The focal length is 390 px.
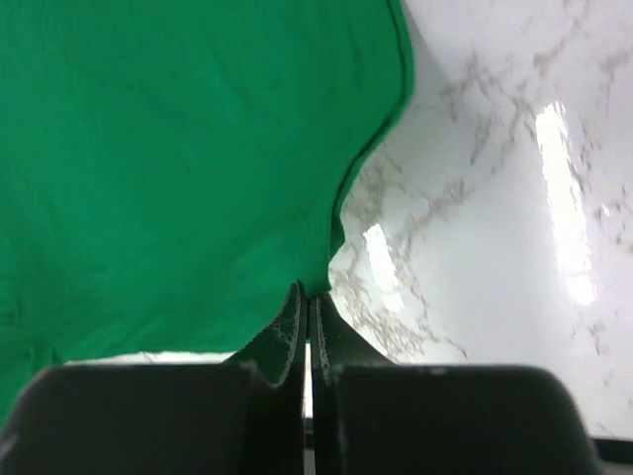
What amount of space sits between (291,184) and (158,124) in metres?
0.11

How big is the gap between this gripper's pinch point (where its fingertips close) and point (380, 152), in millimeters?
106

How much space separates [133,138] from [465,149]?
0.23 meters

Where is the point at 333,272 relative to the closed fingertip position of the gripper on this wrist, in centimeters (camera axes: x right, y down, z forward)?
(1.5, 0.2, 11.1)

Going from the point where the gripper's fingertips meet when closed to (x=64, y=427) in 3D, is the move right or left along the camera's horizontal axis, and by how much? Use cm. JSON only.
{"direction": "left", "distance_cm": 1.8}

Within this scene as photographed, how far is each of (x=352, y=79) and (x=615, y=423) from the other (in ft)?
0.79

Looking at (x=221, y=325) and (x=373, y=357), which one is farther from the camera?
(x=221, y=325)

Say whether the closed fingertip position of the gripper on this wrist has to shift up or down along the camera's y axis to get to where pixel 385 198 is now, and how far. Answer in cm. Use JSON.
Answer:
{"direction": "up", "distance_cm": 4.4}

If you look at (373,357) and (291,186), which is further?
(291,186)

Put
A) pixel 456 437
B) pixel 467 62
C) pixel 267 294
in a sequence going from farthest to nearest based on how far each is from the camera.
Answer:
pixel 267 294 → pixel 467 62 → pixel 456 437

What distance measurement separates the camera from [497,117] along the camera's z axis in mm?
189

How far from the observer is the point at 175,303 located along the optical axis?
1.025 ft

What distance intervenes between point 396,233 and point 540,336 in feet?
0.33

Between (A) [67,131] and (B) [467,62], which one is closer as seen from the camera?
(B) [467,62]

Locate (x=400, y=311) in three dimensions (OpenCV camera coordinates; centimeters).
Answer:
(5.5, 4.7, 25.0)

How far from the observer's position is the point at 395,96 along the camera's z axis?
204 mm

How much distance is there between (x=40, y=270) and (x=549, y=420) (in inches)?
16.81

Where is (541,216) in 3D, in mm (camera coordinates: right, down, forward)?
(116, -11, 196)

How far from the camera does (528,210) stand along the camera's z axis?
0.20 meters

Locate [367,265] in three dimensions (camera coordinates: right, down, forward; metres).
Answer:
(0.034, 0.017, 0.248)

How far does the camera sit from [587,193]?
0.603 feet

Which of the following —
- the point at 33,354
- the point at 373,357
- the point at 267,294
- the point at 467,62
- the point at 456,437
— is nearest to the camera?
the point at 456,437

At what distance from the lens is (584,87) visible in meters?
0.17

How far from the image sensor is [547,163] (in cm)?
18.7

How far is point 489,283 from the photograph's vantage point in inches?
8.63

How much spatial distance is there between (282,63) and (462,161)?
0.378 ft

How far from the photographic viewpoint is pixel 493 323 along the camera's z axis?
0.23 m
